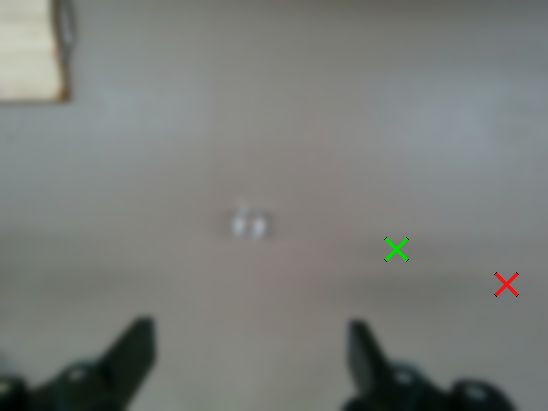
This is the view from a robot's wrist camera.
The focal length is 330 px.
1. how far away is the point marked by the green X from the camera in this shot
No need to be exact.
23in
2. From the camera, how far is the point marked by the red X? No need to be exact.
23in
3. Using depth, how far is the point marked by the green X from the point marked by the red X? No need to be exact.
8in
